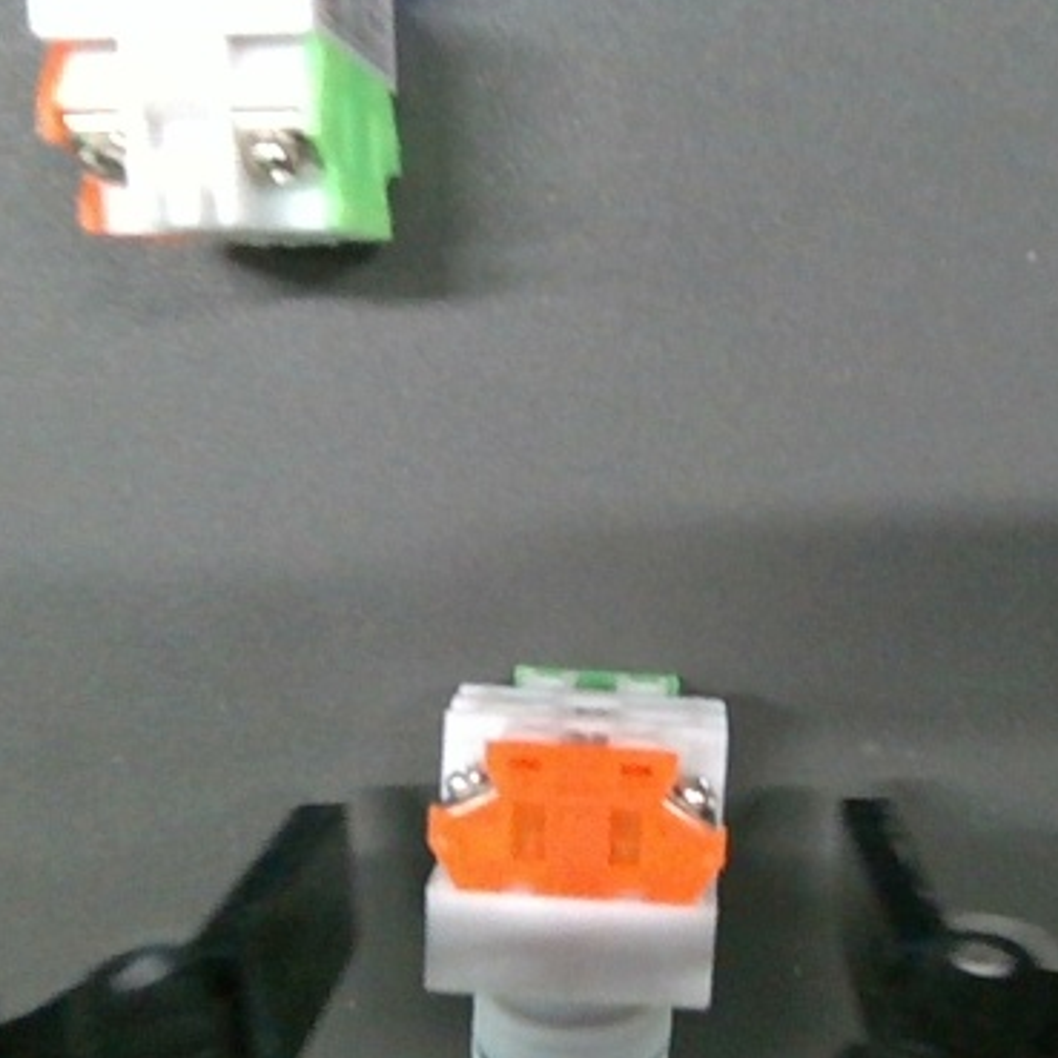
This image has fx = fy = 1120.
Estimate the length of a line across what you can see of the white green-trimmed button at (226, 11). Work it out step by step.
Real span ≈ 4.3 cm
Endpoints: (27, 11), (394, 11)
Apparent span = 394 − 27 = 367 px
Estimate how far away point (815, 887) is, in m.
0.17
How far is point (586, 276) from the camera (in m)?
0.15
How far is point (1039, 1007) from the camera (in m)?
0.10
